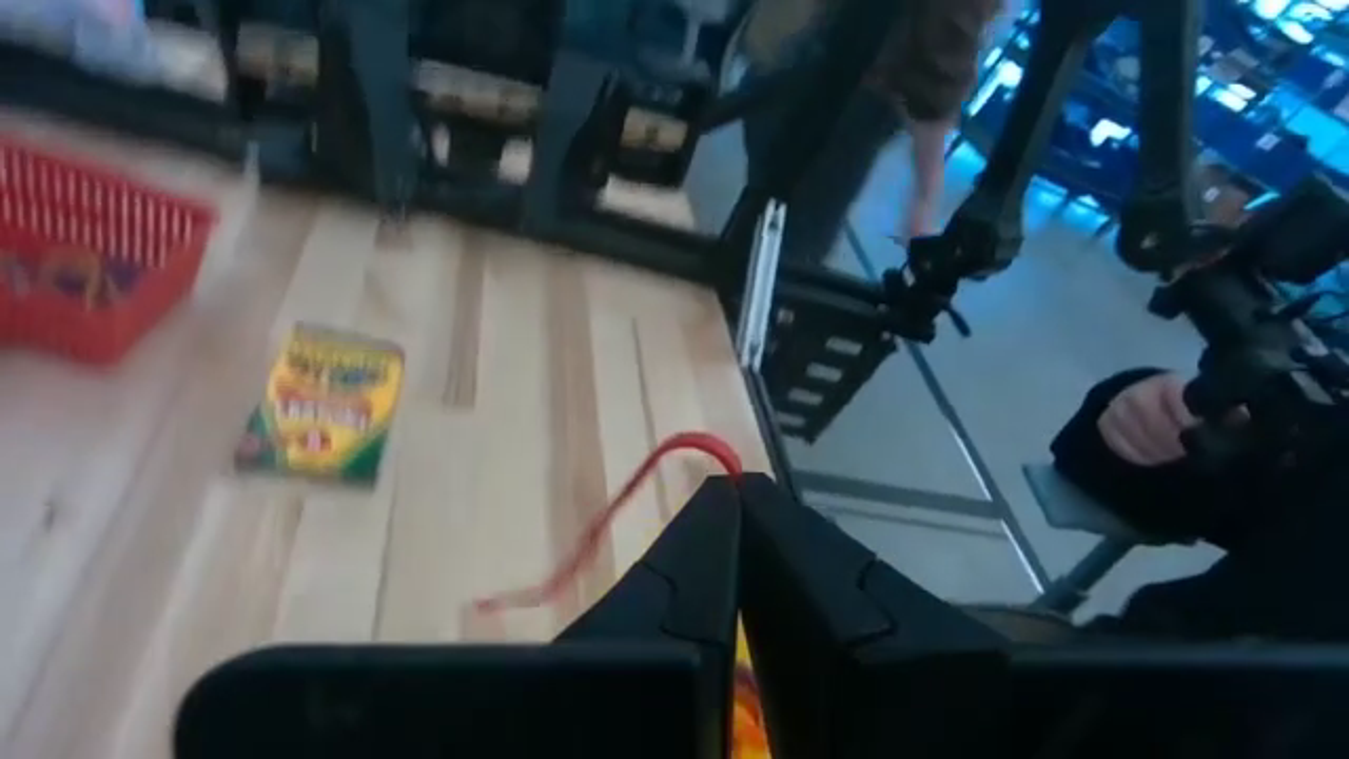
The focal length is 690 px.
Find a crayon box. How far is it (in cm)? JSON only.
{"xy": [321, 401], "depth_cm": 40.5}
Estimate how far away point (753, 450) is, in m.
0.549
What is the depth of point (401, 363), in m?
0.453
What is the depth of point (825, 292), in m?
0.747
